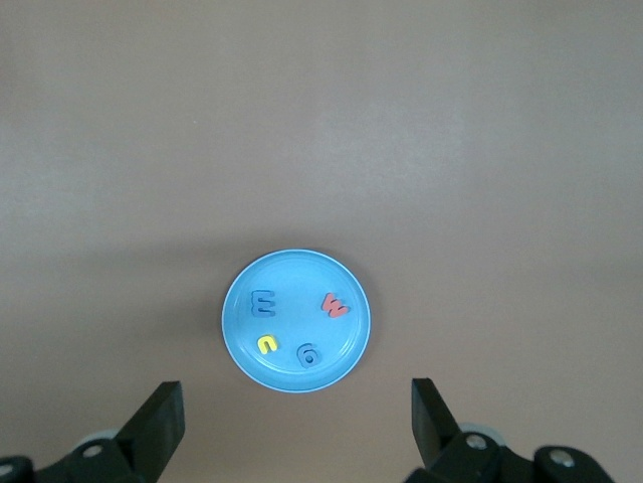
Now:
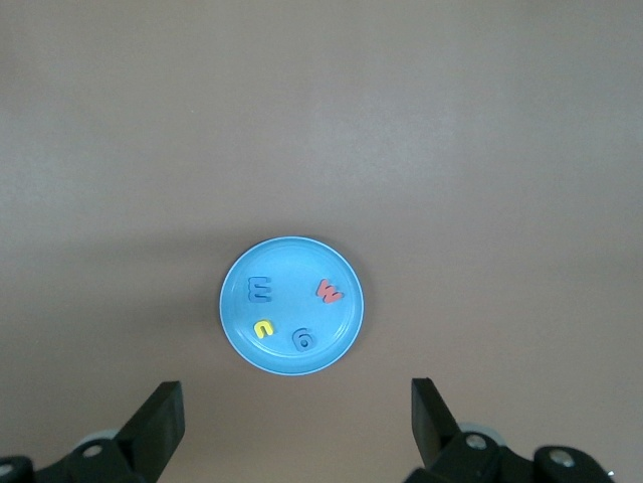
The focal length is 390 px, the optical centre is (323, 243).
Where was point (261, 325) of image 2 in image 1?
[265, 340]
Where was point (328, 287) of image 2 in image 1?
[333, 301]
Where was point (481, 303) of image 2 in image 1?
[493, 317]
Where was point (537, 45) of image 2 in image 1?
[547, 52]
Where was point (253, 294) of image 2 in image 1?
[257, 308]
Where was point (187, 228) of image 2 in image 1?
[189, 241]
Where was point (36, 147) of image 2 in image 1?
[37, 159]
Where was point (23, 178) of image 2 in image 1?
[23, 191]
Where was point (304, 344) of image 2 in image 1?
[309, 360]
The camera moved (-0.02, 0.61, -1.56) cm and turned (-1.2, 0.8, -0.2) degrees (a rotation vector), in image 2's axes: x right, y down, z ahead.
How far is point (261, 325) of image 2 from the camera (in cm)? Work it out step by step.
In image 1: (265, 340)
Lens distortion: small
Without the rotation = (265, 340) rotated by (1.2, -0.8, 0.2) degrees = (259, 331)
Parallax in y = 331 - 325 = 6 px, too small to triangulate
Depth ~ 55.1 cm
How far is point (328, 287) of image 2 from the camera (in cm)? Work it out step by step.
In image 1: (333, 301)
Lens distortion: small
Without the rotation = (333, 301) rotated by (1.2, -0.8, 0.2) degrees = (327, 293)
Parallax in y = 293 - 287 = 6 px, too small to triangulate
Depth ~ 54.9 cm
